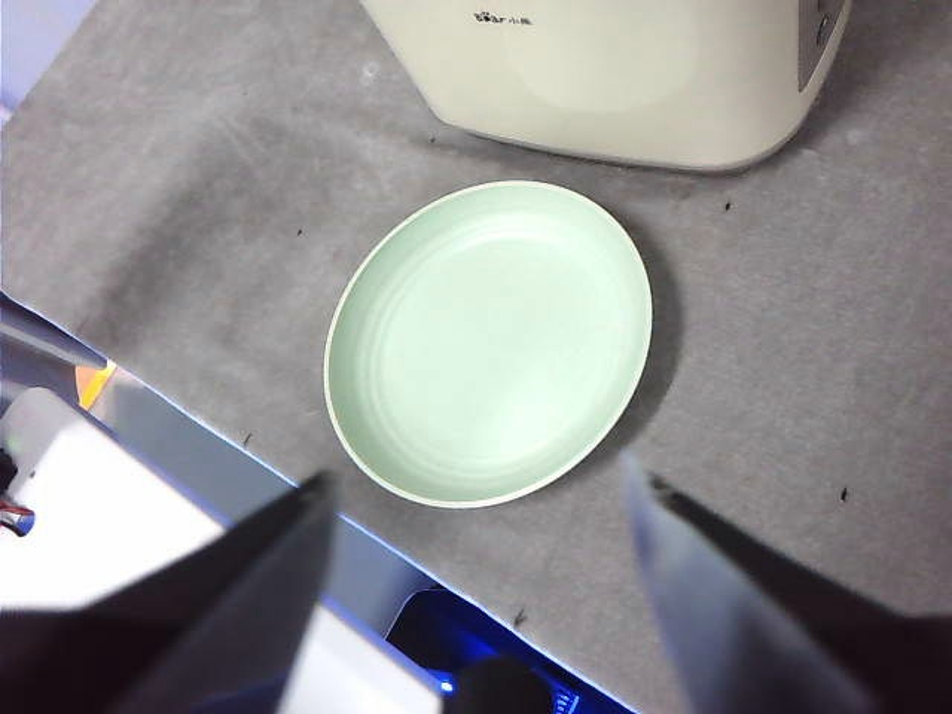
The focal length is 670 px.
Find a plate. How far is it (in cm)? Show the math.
Position in the image: (490, 339)
Opposite edges: (361, 471), (613, 219)
Size in the image = sqrt((613 - 361)**2 + (471 - 219)**2) = 356 px
Actual size ~ 19.8 cm
Distance from the camera = focal length * actual size / size in the image = 670 * 19.8 / 356 = 37.3 cm
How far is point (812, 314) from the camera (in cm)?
33.4
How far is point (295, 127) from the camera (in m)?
0.54
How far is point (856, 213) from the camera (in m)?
0.34
